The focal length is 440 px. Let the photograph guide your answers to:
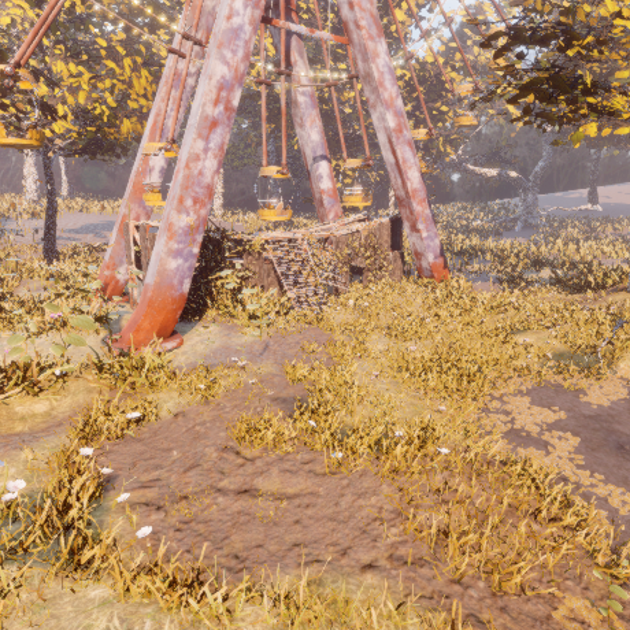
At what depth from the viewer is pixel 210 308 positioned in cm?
1846

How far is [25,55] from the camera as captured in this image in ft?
52.5

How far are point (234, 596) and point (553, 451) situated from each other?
7.18 meters

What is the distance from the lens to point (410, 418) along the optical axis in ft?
33.3

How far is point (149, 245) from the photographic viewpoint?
17.2 metres

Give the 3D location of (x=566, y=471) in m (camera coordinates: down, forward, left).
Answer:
(3.03, 8.77, -4.95)

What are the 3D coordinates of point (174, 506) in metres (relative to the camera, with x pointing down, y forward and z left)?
(2.96, 7.38, 2.19)

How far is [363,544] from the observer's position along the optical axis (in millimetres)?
6704

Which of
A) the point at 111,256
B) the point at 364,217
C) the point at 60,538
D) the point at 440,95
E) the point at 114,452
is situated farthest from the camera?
the point at 440,95

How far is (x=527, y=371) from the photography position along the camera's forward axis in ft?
44.6

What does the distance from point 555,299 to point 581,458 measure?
12.6 metres

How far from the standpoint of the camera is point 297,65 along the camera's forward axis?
2373cm

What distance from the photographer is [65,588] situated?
222 inches

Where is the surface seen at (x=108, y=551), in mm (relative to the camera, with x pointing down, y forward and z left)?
(3071, 6279, 2702)

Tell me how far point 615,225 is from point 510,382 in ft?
175

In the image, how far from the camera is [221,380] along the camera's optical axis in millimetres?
11785

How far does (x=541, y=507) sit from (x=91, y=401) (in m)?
10.2

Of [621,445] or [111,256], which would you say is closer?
[621,445]

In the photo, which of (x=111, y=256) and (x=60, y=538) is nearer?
(x=60, y=538)

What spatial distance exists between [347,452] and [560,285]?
1937 centimetres

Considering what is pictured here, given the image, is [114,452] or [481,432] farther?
[481,432]

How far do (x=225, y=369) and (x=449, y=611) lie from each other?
8026mm

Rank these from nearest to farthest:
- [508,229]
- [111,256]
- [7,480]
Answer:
[7,480] < [111,256] < [508,229]
